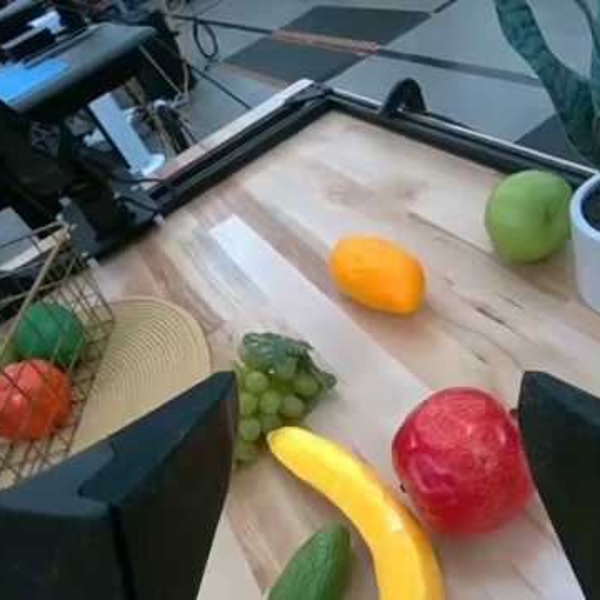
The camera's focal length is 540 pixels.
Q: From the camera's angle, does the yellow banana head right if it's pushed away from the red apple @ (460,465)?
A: No.
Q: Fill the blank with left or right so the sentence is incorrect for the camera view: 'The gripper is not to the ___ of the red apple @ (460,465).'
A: Left.
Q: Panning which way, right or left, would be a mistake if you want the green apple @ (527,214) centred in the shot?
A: Left.
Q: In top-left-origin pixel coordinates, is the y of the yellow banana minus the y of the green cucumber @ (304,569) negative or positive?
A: Negative.
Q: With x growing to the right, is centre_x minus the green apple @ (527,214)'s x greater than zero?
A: No.
